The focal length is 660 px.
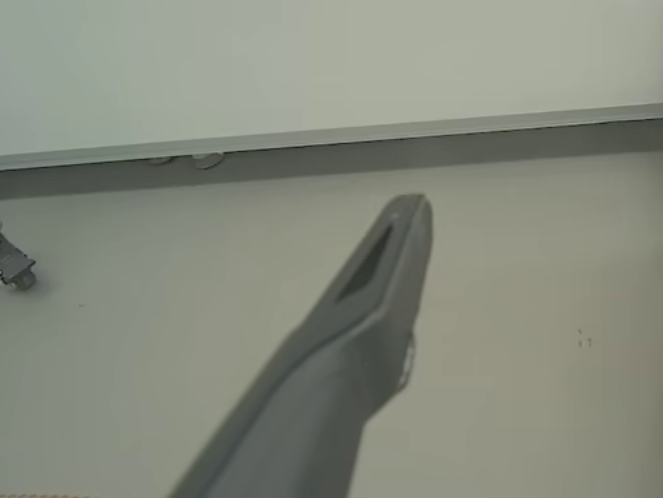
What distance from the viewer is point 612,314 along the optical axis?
0.560 metres

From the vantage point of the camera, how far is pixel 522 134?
0.770 meters

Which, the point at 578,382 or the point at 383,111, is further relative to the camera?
the point at 383,111

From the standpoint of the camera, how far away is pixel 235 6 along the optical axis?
0.668 m

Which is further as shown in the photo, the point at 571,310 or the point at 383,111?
the point at 383,111

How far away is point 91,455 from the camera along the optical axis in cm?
64.6

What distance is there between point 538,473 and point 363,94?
0.416 metres

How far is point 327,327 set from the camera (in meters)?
0.088

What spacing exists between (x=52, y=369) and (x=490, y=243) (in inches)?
16.87

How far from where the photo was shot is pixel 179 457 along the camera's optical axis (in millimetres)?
616

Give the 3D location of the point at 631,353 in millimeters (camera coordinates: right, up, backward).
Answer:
(250, -94, -529)

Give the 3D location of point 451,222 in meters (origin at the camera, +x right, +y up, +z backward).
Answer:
(0.125, 0.026, -0.701)

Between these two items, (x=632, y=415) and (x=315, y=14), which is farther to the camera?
(x=315, y=14)

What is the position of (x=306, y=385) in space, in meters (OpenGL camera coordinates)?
(-0.002, -0.015, -0.081)

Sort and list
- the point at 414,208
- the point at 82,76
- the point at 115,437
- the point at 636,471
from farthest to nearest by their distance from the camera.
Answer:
the point at 82,76
the point at 115,437
the point at 636,471
the point at 414,208

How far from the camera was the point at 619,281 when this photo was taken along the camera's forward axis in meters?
0.580

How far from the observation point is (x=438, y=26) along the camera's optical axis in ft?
2.070

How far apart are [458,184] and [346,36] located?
0.206 metres

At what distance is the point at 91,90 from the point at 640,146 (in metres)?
0.607

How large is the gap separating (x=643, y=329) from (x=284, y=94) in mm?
442

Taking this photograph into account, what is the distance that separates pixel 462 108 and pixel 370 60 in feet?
0.361

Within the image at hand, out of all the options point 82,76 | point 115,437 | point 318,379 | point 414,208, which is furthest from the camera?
point 82,76

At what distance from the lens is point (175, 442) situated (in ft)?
2.056
